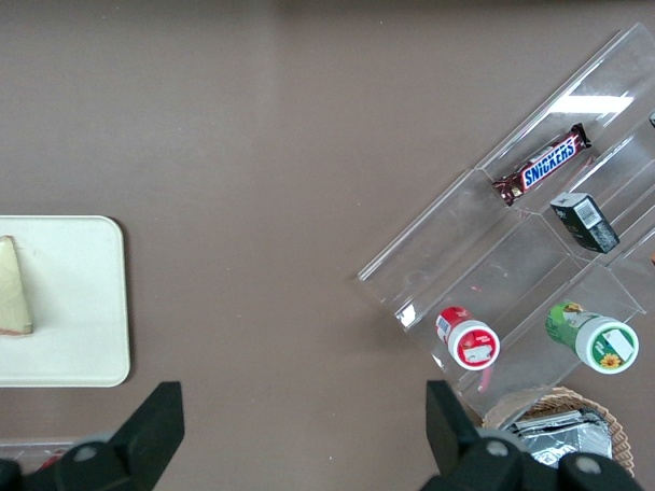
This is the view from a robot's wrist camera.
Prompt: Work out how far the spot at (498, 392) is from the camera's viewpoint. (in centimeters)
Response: 60.3 centimeters

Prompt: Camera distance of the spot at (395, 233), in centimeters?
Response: 61.7 centimeters

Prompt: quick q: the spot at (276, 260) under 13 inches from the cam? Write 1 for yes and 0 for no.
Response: 0

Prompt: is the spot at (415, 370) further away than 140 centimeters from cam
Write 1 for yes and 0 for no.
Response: 0

